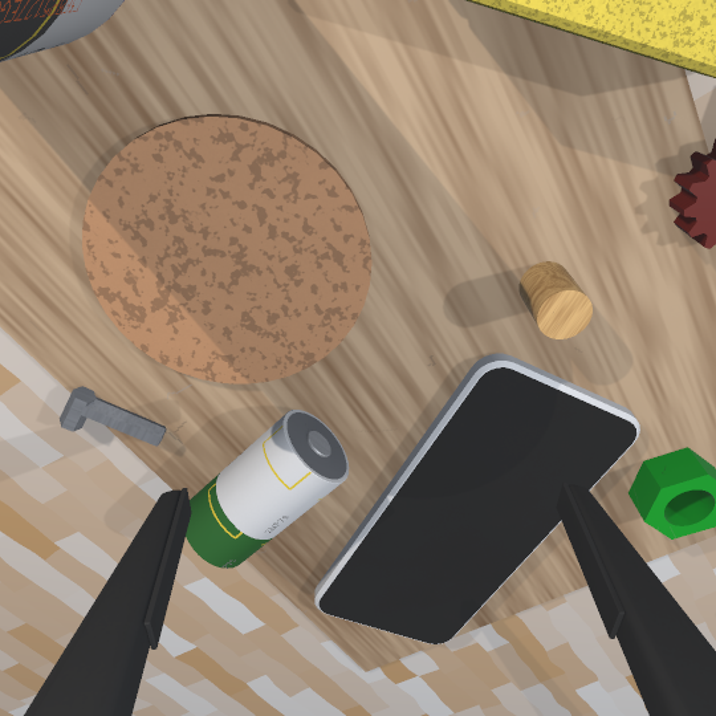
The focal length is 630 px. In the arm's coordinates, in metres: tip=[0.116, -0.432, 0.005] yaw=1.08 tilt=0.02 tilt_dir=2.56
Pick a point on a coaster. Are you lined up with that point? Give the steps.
Coaster: pixel (227, 248)
Where the gripper would land: (361, 322)
Offset right in the image ~ -0.044 m
Offset up in the image ~ 0.030 m
Image right, in the arm's axes = (cos(yaw), sin(yaw)) = (cos(1.08), sin(1.08)) = (0.471, 0.882)
Image up, in the arm's axes = (-sin(yaw), cos(yaw)) = (-0.882, 0.471)
Move = offset right * image right + offset up * image up = -0.044 * (0.471, 0.882) + 0.030 * (-0.882, 0.471) = (-0.047, -0.025) m
Goal = tip + move = (0.116, -0.432) + (-0.047, -0.025) = (0.069, -0.457) m
Length of the move = sqrt((-0.047)**2 + (-0.025)**2) = 0.053 m
Lined up (within 0.02 m)? 0.053 >= 0.02, so no
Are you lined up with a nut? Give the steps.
Nut: pixel (674, 480)
Where the gripper would land: (361, 322)
Offset right in the image ~ 0.126 m
Offset up in the image ~ -0.063 m
Image right, in the arm's axes = (cos(yaw), sin(yaw)) = (cos(1.08), sin(1.08)) = (0.471, 0.882)
Image up, in the arm's axes = (-sin(yaw), cos(yaw)) = (-0.882, 0.471)
Move = offset right * image right + offset up * image up = 0.126 * (0.471, 0.882) + (-0.063) * (-0.882, 0.471) = (0.115, 0.081) m
Goal = tip + move = (0.116, -0.432) + (0.115, 0.081) = (0.231, -0.351) m
Length of the move = sqrt(0.115**2 + 0.081**2) = 0.141 m
Lined up (within 0.02 m)? 0.141 >= 0.02, so no
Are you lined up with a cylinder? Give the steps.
Cylinder: pixel (554, 300)
Where the gripper would land: (361, 322)
Offset right in the image ~ 0.059 m
Offset up in the image ~ 0.020 m
Image right, in the arm's axes = (cos(yaw), sin(yaw)) = (cos(1.08), sin(1.08)) = (0.471, 0.882)
Image up, in the arm's axes = (-sin(yaw), cos(yaw)) = (-0.882, 0.471)
Move = offset right * image right + offset up * image up = 0.059 * (0.471, 0.882) + 0.020 * (-0.882, 0.471) = (0.010, 0.061) m
Goal = tip + move = (0.116, -0.432) + (0.010, 0.061) = (0.126, -0.371) m
Length of the move = sqrt(0.010**2 + 0.061**2) = 0.062 m
Lined up (within 0.02 m)? 0.062 >= 0.02, so no
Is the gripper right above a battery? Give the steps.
Battery: pixel (265, 489)
Where the gripper would land: (361, 322)
Offset right in the image ~ -0.034 m
Offset up in the image ~ -0.050 m
Image right, in the arm's axes = (cos(yaw), sin(yaw)) = (cos(1.08), sin(1.08)) = (0.471, 0.882)
Image up, in the arm's axes = (-sin(yaw), cos(yaw)) = (-0.882, 0.471)
Move = offset right * image right + offset up * image up = -0.034 * (0.471, 0.882) + (-0.050) * (-0.882, 0.471) = (0.028, -0.054) m
Goal = tip + move = (0.116, -0.432) + (0.028, -0.054) = (0.144, -0.486) m
Length of the move = sqrt(0.028**2 + (-0.054)**2) = 0.061 m
Lined up (within 0.02 m)? 0.061 >= 0.02, so no
